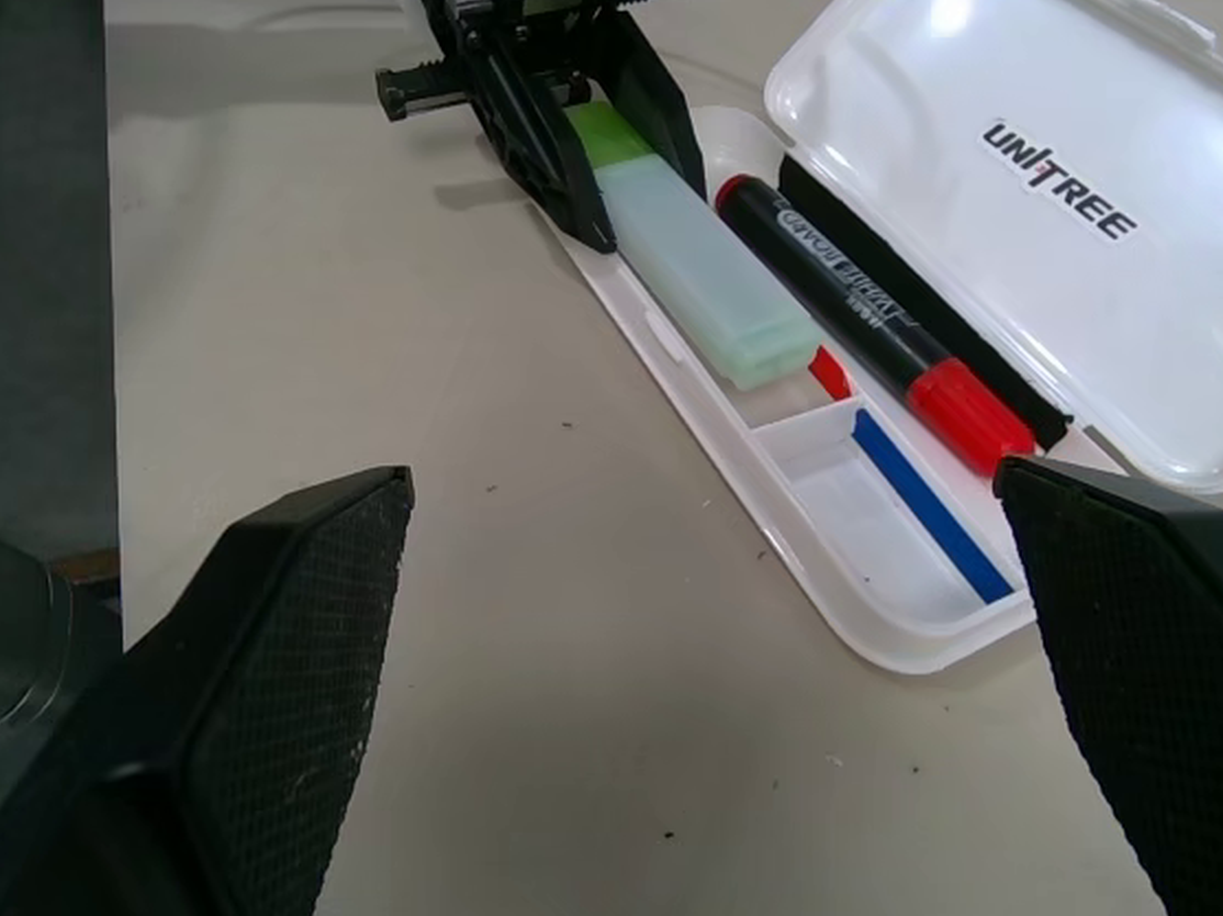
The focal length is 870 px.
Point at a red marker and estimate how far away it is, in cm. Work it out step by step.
Pixel: (910, 363)
Opposite edges: (850, 347), (894, 301)
Apparent size = sqrt((894 - 850)^2 + (347 - 301)^2) = 64 px
Actual size ≈ 1.9 cm
Distance from the camera = focal length * actual size / apparent size = 870 * 1.9 / 64 = 25.8 cm
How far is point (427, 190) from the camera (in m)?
0.285
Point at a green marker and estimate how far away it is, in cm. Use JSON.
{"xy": [745, 324], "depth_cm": 23.3}
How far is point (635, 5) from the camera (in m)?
0.405
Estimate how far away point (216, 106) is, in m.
0.303
